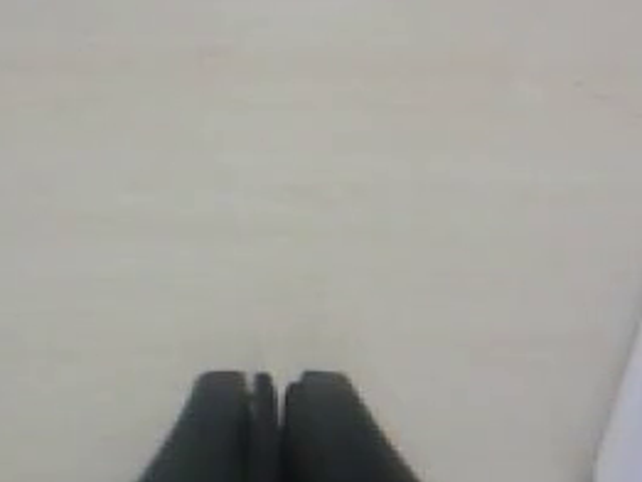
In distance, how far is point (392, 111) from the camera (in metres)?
0.53

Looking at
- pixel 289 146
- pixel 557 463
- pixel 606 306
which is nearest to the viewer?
pixel 557 463

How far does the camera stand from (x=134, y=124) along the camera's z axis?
1.705 feet

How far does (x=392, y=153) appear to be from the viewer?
50.6 cm

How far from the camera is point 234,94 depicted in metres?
0.54

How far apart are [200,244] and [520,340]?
0.404ft

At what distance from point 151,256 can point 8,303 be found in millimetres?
55

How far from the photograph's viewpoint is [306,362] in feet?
1.35

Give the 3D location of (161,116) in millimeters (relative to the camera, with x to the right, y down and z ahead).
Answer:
(-70, -54, 524)

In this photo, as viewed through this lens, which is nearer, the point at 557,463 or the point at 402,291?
the point at 557,463

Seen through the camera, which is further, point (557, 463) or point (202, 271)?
point (202, 271)

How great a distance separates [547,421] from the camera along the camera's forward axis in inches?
14.99

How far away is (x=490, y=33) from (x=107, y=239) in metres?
0.24

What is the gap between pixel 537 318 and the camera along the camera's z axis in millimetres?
422

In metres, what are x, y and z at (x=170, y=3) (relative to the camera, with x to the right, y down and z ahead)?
(-0.077, -0.122, 0.615)

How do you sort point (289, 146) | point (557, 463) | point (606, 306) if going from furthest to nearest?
point (289, 146) → point (606, 306) → point (557, 463)

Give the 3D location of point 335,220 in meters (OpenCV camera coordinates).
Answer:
(0.006, -0.008, 0.467)

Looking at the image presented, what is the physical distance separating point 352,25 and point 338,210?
0.16 metres

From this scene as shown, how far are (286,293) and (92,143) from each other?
127 millimetres

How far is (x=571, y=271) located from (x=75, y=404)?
7.27 inches

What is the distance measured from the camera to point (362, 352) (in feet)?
1.33

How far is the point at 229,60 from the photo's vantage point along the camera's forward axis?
568 millimetres

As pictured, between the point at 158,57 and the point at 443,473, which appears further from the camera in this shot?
the point at 158,57
